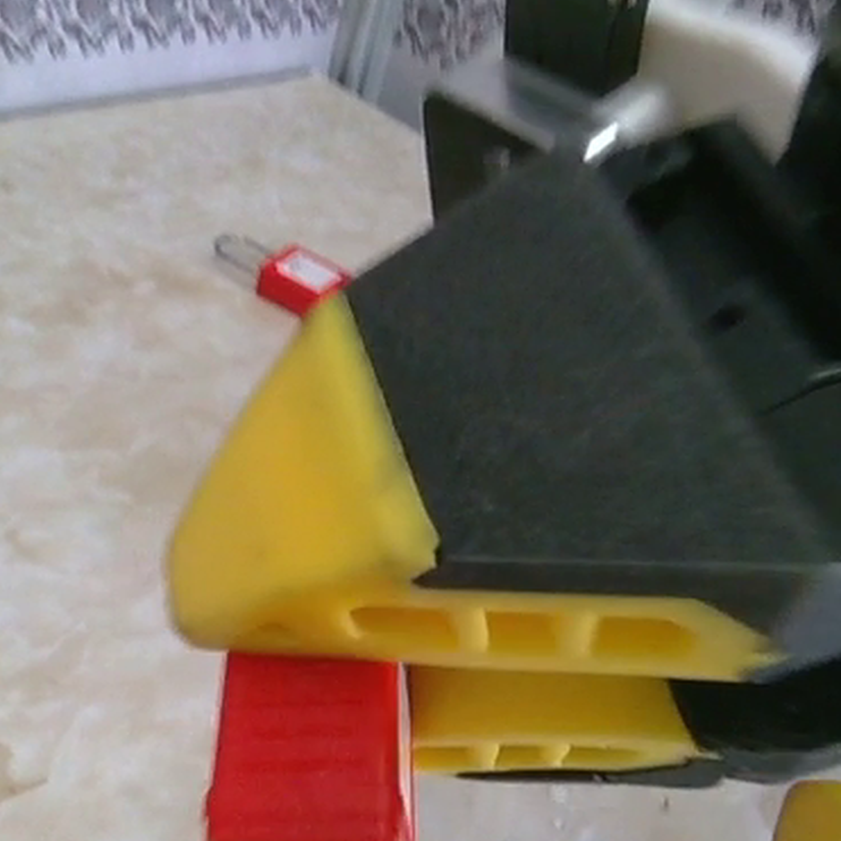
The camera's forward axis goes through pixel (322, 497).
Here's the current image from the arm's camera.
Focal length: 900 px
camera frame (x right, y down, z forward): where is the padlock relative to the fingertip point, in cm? (-0.2, -0.6, -0.2)
